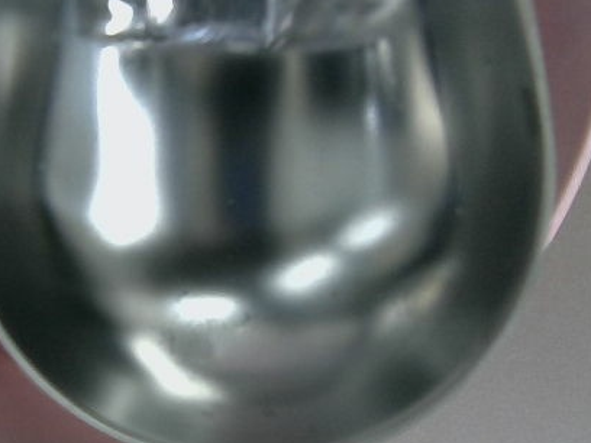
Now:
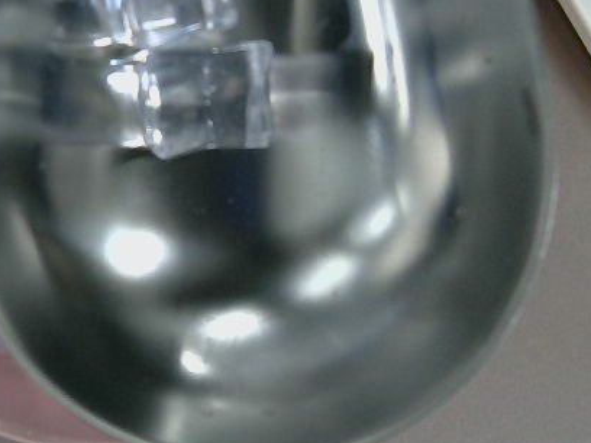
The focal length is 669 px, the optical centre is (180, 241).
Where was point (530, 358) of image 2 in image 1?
[509, 374]
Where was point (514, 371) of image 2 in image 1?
[490, 385]
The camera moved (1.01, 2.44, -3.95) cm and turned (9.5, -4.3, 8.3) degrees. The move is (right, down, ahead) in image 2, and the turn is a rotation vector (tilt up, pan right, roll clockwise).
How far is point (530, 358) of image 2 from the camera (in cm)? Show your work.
Same point in image 1: (509, 374)
Lens distortion: small
Without the rotation = (509, 374) rotated by (-9.5, 4.3, -8.3) degrees = (616, 444)
Disparity in x = 616 - 530 = 86 px
Pixels from centre = 616 - 180 = 436 px
Depth = (focal length * move right - pixels from centre * move ahead) / disparity = (669 * 1.01 - 436 * (-3.95)) / 86 = (675.69 - (-1722.2)) / 86 = 2397.89 / 86 = 27.9 cm
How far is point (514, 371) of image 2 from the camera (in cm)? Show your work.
Same point in image 1: (490, 385)
Lens distortion: small
Without the rotation = (490, 385) rotated by (-9.5, 4.3, -8.3) degrees = (598, 459)
Disparity in y = 459 - 371 = 88 px
Pixels from centre = 459 - 241 = 218 px
Depth = (focal length * move down - pixels from centre * move ahead) / disparity = (669 * 2.44 - 218 * (-3.95)) / 88 = (1632.36 - (-861.1)) / 88 = 2493.46 / 88 = 28.3 cm
